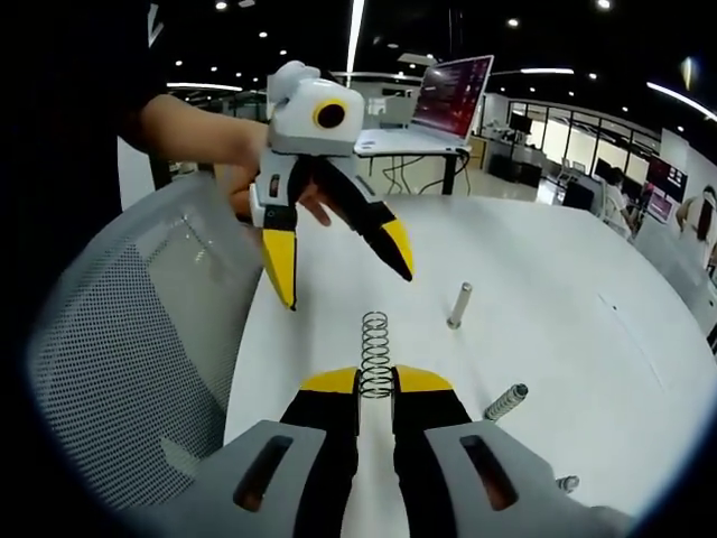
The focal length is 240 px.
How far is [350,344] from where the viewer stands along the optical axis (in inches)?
9.12

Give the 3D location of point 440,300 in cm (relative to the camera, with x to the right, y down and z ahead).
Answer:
(9.2, 4.5, 28.5)

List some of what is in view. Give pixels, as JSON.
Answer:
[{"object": "grey mesh chair", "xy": [124, 337]}, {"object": "spring", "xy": [375, 353]}]

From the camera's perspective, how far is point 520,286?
0.31m

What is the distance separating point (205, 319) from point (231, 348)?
44 millimetres

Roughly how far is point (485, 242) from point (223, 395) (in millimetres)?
472

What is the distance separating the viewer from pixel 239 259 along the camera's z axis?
299 mm

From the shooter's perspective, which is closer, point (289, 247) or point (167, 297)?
point (289, 247)

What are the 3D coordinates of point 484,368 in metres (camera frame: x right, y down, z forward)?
(0.118, 0.105, 0.204)

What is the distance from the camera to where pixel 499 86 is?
3989 millimetres

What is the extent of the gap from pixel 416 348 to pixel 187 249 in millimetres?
277

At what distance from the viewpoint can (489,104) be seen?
172.84 inches

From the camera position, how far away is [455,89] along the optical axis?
0.45 meters

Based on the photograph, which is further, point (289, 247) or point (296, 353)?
point (296, 353)

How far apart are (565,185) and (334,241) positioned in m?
5.76

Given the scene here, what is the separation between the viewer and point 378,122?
4.71 metres

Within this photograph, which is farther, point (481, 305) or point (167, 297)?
point (481, 305)

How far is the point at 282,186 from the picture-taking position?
0.542 ft
